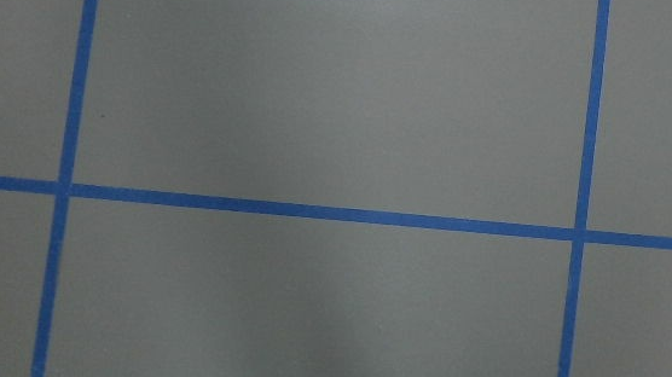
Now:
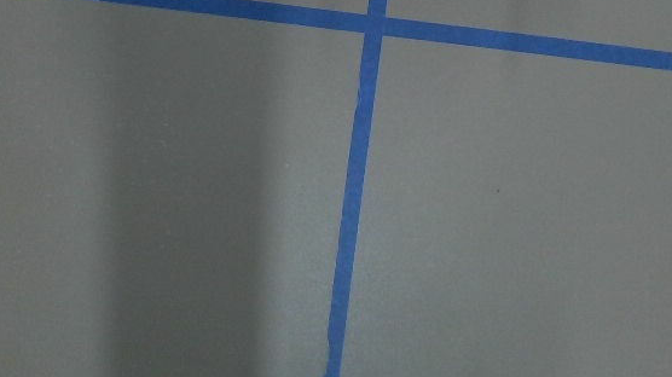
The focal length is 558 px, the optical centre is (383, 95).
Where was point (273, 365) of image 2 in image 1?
out of view
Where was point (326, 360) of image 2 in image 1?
out of view
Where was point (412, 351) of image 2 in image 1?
out of view
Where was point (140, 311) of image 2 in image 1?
out of view
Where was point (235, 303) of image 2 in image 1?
out of view
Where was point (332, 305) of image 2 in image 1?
out of view
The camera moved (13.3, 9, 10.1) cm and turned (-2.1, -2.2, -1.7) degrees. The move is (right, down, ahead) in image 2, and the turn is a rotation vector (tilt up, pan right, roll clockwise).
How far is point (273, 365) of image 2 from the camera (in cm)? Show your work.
In image 1: out of view, so can't triangulate
Estimated depth ~ 32.6 cm
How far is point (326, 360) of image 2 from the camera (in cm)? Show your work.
In image 1: out of view, so can't triangulate
Estimated depth ~ 32.7 cm
